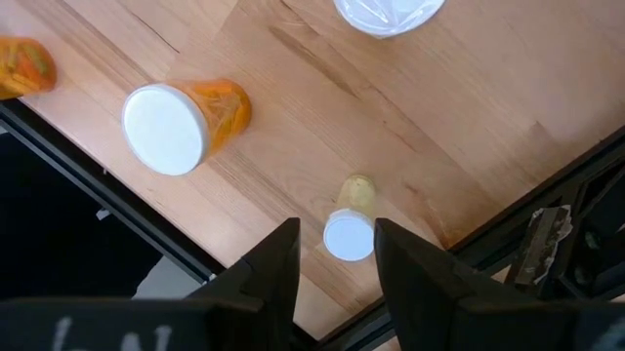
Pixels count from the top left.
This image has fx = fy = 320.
Which sits closer to the frame's left border: the orange bottle at x=181, y=123 or the small yellow bottle at x=349, y=234?
A) the orange bottle
B) the small yellow bottle
Answer:
A) the orange bottle
Does nudging the small yellow bottle at x=349, y=234 toward the left edge of the picture mean closing in on the orange bottle at x=181, y=123 sideways?
A) yes
B) no
Answer:
A) yes
